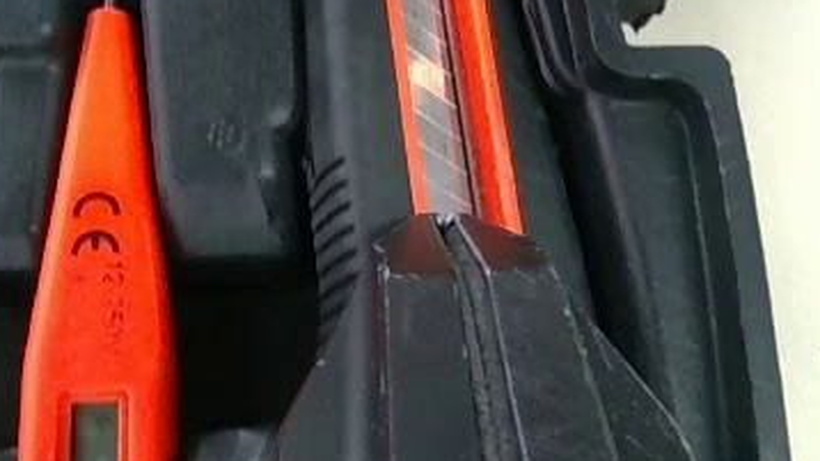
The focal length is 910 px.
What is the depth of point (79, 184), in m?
0.11
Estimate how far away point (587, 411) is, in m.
0.06
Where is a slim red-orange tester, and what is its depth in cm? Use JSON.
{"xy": [99, 397], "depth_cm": 10.0}
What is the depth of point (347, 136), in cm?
10.7
